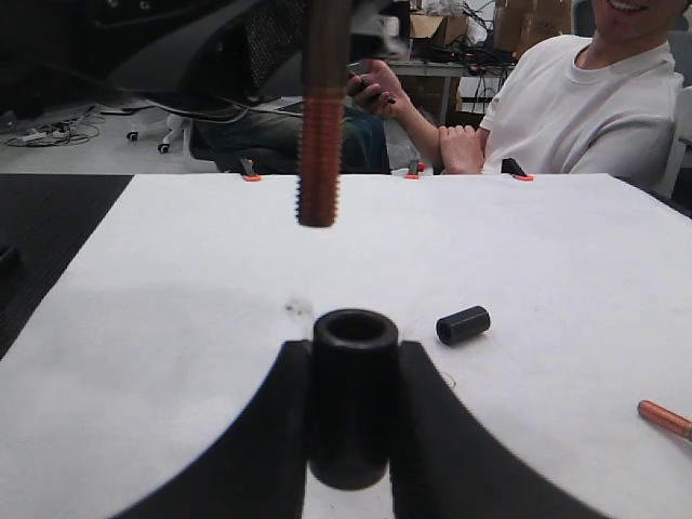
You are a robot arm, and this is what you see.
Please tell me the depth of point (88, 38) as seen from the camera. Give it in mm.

It's about 134 mm away.

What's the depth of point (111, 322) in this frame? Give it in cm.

34.7 cm from the camera.

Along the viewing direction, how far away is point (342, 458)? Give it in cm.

About 10.4 cm.

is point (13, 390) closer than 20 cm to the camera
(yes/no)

No.

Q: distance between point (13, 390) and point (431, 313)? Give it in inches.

Looks like 10.0 in.

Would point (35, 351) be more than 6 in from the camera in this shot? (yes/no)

Yes.

